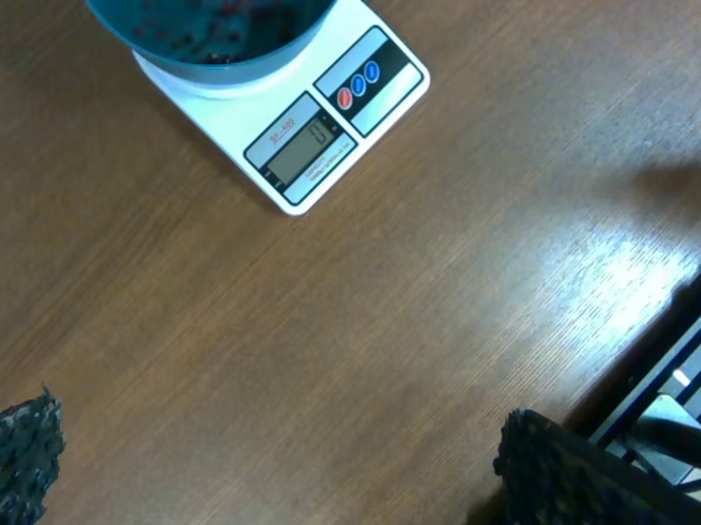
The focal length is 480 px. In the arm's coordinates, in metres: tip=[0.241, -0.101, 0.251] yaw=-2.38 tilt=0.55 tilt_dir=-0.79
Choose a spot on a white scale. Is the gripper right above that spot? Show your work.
White scale: pixel (295, 123)
Where the gripper would land: (290, 341)
Error right in the picture ≈ 0.002 m
Error up in the picture ≈ 0.161 m
Picture right, in the arm's axes = (cos(yaw), sin(yaw)) = (cos(-2.38), sin(-2.38)) = (-0.724, -0.690)
Picture up, in the arm's axes = (-sin(yaw), cos(yaw)) = (0.690, -0.724)
Move = error right × picture right + error up × picture up = 0.002 × (-0.724, -0.690) + 0.161 × (0.690, -0.724) = (0.110, -0.118) m
Target = tip + move = (0.241, -0.101) + (0.110, -0.118) = (0.351, -0.219) m
Distance to move = √(0.110² + (-0.118)²) = 0.161 m
Lined up (within 0.02 m)? 0.161 ≥ 0.02, so no
